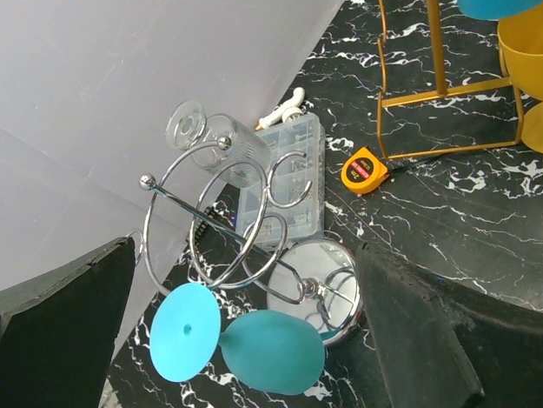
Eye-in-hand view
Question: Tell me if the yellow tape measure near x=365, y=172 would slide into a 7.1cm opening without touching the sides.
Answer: Yes.

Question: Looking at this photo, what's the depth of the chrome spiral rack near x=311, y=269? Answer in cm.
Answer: 51.1

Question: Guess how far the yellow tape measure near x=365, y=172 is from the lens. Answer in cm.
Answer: 51.7

